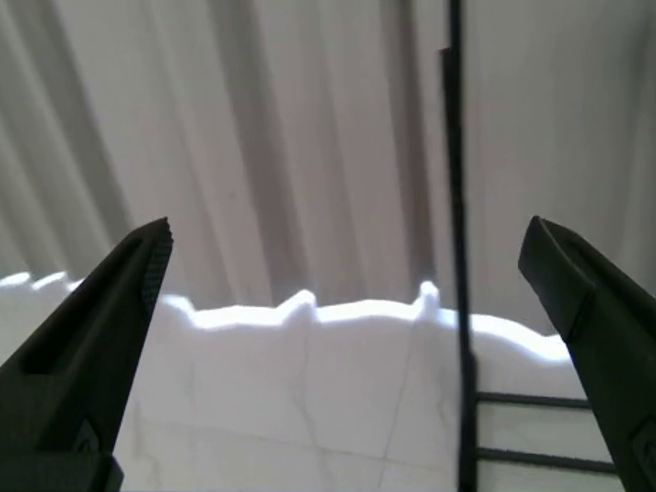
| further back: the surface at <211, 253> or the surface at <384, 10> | The surface at <211, 253>. |
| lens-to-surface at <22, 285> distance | 170.3 cm. |
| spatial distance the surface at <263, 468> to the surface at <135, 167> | 81.0 cm. |
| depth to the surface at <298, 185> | 115.2 cm. |
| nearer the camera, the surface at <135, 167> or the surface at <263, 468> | The surface at <263, 468>. |
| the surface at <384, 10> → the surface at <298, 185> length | 43.7 cm. |
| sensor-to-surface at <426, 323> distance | 119.9 cm. |
